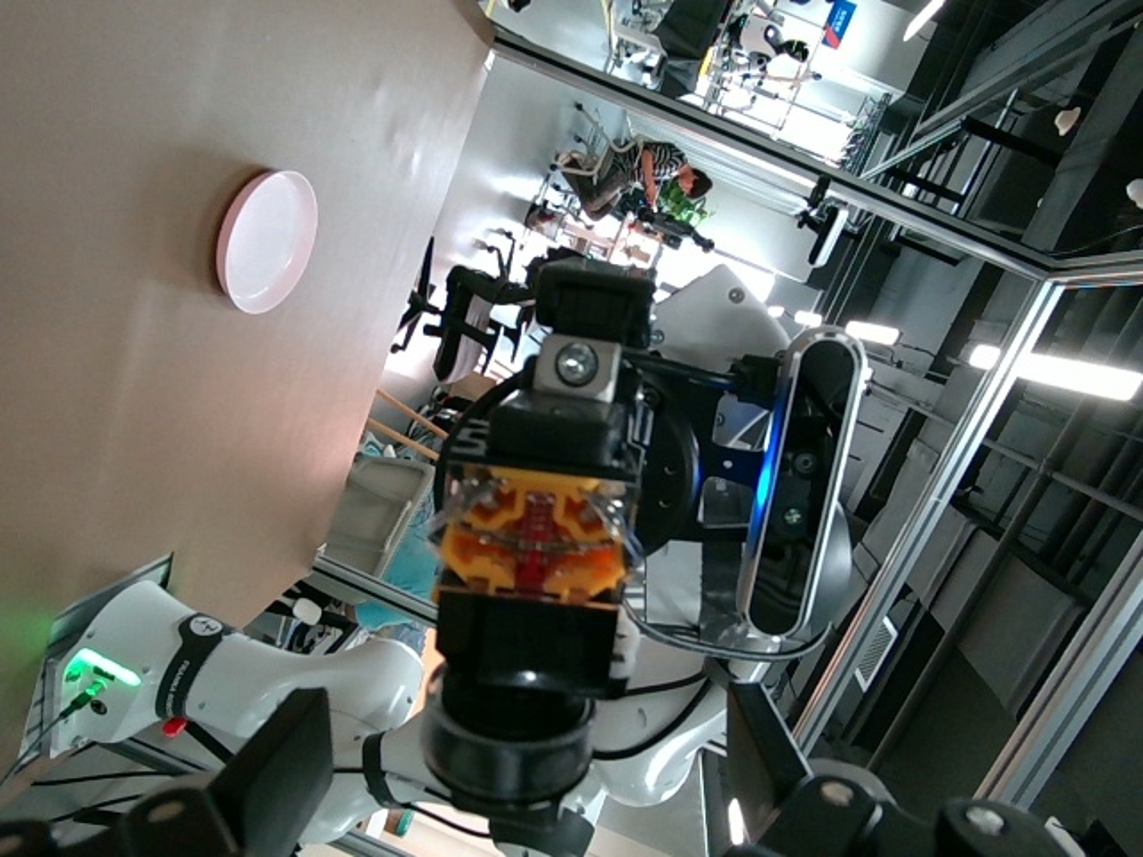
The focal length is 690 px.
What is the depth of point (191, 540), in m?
0.958
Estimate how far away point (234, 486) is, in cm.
102.1
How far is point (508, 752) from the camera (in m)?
0.131
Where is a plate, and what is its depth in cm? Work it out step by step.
Location: (268, 232)
Opposite edges: (245, 312), (285, 173)
Size in the image = sqrt((285 - 245)^2 + (312 - 173)^2) = 145 px
Actual size: about 17.5 cm
Distance from the camera = focal length * actual size / size in the image = 690 * 17.5 / 145 = 83.3 cm
